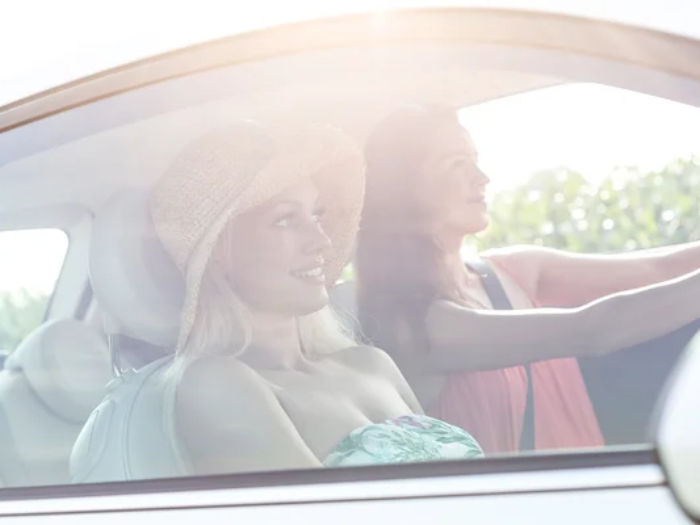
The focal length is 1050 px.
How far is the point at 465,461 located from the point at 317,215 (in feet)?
1.44

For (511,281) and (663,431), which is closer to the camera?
(663,431)

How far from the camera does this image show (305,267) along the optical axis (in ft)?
5.45

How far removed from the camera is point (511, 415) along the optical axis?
1534 mm

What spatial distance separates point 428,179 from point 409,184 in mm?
31

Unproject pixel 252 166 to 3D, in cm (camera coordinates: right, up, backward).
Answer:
(-16, 16, -171)

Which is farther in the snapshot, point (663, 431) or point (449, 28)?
point (449, 28)

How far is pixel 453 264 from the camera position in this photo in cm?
160

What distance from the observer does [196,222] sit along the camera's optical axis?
67.3 inches

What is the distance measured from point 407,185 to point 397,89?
0.15 m

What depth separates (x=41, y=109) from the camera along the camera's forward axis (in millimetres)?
1790

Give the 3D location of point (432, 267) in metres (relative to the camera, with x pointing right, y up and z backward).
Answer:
(0.13, -0.01, -1.60)

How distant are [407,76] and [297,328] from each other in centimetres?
43

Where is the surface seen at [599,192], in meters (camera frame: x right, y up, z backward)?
(0.35, 0.10, -1.49)

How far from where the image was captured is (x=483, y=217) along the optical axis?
1.57m

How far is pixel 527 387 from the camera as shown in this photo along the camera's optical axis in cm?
154

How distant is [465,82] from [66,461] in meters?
0.94

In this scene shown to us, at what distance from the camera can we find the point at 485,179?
5.14 feet

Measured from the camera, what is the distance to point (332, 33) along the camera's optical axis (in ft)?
5.17

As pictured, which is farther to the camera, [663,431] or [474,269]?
[474,269]

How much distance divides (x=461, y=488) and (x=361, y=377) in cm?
24
